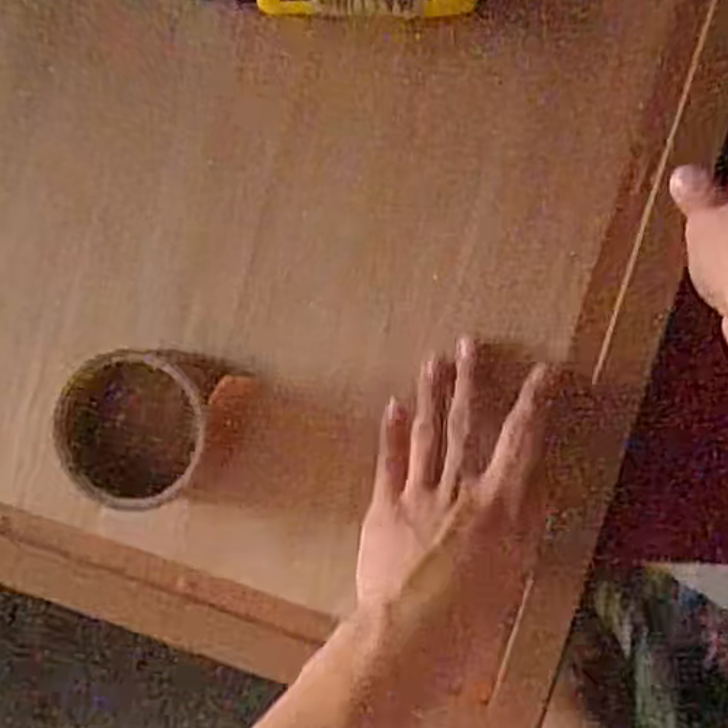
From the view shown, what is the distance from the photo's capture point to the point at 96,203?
0.546 m

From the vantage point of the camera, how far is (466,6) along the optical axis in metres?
0.502

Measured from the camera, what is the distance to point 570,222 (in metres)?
0.504

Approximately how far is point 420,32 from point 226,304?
7.36 inches

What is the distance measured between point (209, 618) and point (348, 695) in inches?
7.13

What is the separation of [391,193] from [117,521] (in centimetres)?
25.2

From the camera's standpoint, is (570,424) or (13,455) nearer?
(570,424)

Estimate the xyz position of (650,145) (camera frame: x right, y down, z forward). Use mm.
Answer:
(157, -119, 494)

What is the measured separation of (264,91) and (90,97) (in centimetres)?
10.6

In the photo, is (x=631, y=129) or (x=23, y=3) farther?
(x=23, y=3)

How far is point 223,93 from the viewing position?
0.532 meters

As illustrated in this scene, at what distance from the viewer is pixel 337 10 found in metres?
0.512

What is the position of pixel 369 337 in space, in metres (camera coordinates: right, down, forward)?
(0.003, -0.015, 0.513)

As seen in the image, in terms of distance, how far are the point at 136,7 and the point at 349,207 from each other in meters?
0.175

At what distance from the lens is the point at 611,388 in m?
0.496

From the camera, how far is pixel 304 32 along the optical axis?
0.519 m

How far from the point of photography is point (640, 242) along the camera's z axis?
49.7cm

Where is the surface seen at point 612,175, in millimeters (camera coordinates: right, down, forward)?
(137, -104, 498)

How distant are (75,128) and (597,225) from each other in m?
0.309

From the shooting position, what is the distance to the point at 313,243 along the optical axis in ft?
1.705

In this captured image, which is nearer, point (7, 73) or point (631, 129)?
point (631, 129)
